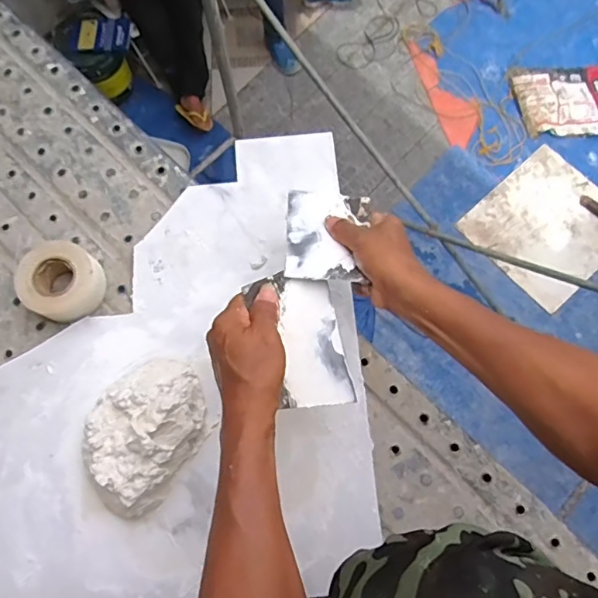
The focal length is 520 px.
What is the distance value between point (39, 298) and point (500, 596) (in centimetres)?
65.3

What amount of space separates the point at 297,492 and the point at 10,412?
15.48 inches

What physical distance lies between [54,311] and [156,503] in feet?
0.939

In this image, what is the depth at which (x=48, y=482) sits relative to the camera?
0.659 meters

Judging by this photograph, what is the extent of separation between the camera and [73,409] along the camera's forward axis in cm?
68.8

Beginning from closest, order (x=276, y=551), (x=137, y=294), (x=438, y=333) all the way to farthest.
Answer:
(x=276, y=551), (x=438, y=333), (x=137, y=294)

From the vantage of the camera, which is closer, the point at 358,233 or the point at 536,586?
the point at 536,586

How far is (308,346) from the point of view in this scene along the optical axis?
528mm

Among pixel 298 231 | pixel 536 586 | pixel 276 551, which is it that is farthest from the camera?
pixel 298 231

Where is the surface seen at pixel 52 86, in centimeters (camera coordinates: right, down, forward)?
(-41.1, -35.5, 87.6)

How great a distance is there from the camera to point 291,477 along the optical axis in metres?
0.646

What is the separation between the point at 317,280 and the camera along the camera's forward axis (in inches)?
21.11

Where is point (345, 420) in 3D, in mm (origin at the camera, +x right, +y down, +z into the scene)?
(58, 153, 655)

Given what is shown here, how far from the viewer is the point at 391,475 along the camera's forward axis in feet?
2.144

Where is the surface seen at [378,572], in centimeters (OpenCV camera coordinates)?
(4.1, 14.2, 26.9)

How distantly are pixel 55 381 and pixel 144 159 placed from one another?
0.365 meters

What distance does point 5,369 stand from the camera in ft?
2.309

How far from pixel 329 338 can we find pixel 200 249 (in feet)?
0.960

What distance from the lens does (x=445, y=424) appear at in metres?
0.674

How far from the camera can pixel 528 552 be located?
33.9 centimetres

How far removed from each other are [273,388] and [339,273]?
0.155m

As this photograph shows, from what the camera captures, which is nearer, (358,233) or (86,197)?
(358,233)

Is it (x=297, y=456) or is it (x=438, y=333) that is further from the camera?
(x=297, y=456)
